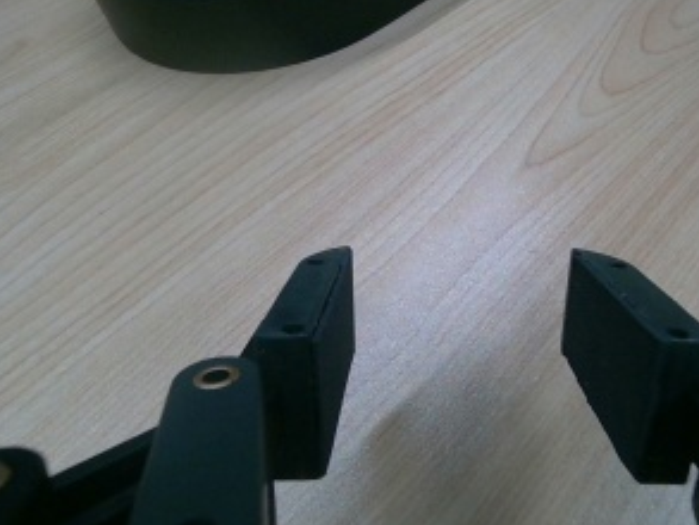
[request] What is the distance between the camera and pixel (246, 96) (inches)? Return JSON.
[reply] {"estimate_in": 7.9}
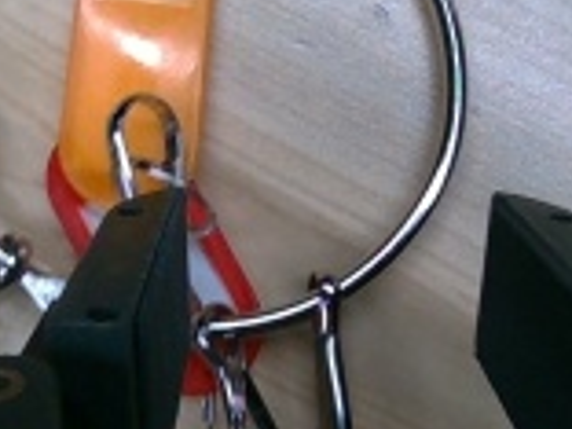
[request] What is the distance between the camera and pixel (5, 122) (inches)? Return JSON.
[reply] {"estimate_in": 5.1}
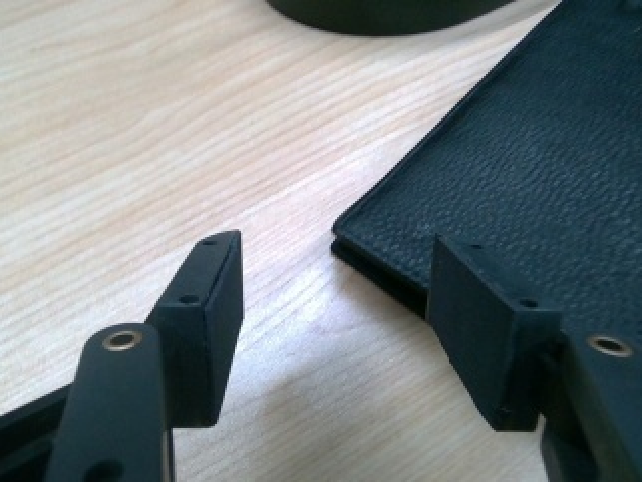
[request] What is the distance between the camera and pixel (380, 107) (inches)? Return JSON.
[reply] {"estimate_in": 7.4}
